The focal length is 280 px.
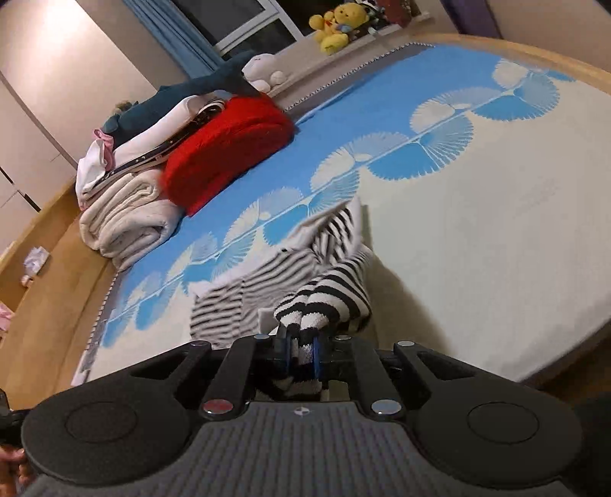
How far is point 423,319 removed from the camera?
0.331 m

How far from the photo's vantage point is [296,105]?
4.437ft

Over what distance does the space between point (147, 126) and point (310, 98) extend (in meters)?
0.811

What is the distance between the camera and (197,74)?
1625mm

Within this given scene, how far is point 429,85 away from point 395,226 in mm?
596

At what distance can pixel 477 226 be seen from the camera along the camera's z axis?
358mm

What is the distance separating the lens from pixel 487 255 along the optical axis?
0.322 meters

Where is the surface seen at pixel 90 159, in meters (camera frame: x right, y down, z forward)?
(-1.032, -0.476, 1.039)

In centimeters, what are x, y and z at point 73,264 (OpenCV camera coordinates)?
(-118.0, 3.5, 112.0)

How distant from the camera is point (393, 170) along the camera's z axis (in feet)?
1.823

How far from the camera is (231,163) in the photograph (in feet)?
3.427

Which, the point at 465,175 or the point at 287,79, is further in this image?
the point at 287,79

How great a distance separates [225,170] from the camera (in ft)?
3.499

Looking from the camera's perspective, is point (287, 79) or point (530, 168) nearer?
point (530, 168)

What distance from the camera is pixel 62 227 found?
1.114m

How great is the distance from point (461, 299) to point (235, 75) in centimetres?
113.9

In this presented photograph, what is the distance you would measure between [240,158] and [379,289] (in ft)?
2.785

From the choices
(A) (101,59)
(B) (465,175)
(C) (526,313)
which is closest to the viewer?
(C) (526,313)

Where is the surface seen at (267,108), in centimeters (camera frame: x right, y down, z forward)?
(-13.9, -58.3, 101.0)

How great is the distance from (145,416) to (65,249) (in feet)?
5.212

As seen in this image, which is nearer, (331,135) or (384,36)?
(331,135)

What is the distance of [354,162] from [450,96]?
344mm

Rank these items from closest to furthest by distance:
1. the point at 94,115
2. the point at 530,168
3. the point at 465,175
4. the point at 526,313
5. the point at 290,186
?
the point at 526,313
the point at 530,168
the point at 465,175
the point at 290,186
the point at 94,115
